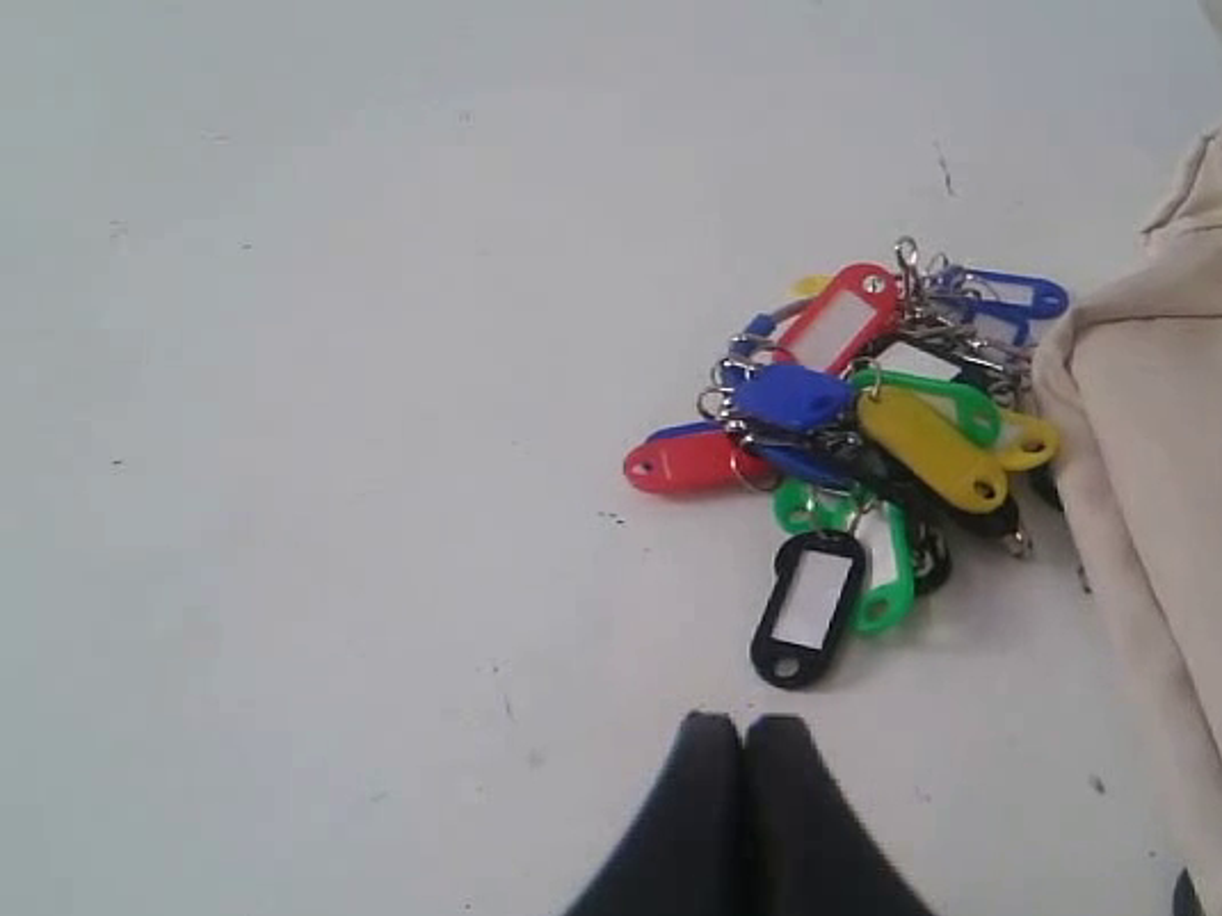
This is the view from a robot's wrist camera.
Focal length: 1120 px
Input: How far does the camera sit from the black tag at (818, 565)?
Output: approximately 0.283 metres
Input: the black tag at (818, 565), width
Output: approximately 0.021 metres
